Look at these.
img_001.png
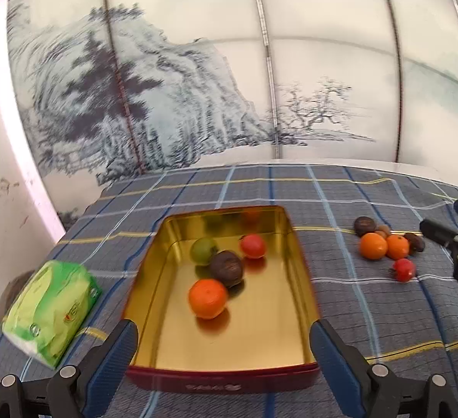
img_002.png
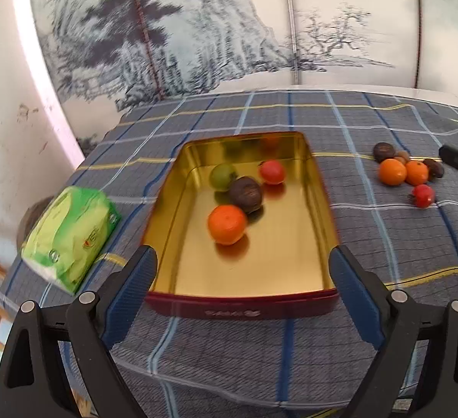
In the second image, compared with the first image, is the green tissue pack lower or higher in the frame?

Higher.

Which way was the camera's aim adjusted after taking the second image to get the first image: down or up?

Up.

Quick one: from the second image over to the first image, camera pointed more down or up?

Up.

